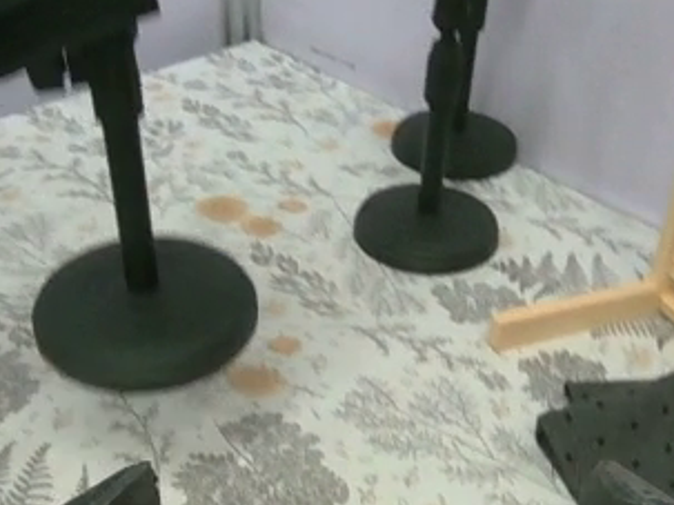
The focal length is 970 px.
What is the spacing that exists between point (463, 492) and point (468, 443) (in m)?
0.040

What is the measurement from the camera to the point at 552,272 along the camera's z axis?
70.4 cm

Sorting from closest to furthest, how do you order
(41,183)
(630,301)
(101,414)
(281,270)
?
(101,414) → (630,301) → (281,270) → (41,183)

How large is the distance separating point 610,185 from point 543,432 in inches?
13.42

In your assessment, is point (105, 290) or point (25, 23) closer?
point (25, 23)

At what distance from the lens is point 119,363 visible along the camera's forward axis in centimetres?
46.0

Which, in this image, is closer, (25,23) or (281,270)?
(25,23)

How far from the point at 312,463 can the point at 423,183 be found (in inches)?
10.19

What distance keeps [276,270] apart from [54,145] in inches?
10.24

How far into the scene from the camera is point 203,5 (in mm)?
1044

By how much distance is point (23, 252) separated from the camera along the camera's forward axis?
699mm

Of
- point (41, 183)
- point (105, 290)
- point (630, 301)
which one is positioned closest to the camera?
point (105, 290)

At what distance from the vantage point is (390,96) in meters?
0.952

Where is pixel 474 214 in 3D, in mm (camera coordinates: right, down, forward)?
(105, -27, 737)

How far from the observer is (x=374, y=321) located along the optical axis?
0.647 metres

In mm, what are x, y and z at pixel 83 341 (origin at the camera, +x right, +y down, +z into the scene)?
(-122, 44, 469)

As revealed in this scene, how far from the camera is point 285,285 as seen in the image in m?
0.677

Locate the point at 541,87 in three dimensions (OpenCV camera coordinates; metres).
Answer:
(0.175, -0.138, 0.834)

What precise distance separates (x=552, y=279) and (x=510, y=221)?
3.20 inches

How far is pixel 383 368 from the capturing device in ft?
1.995

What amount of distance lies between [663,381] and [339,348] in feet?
0.666

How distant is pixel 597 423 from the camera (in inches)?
20.91
